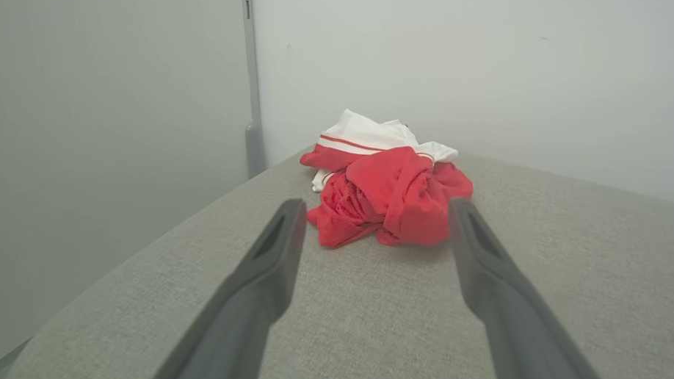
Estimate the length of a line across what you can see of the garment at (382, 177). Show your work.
True span ≈ 16.7 cm
Edge pixels: (313, 179), (465, 176)
Span in pixels = √((465 − 313)² + (179 − 176)²) = 152 px
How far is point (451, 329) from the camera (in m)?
0.25
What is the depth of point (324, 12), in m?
0.72
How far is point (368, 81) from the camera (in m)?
0.75
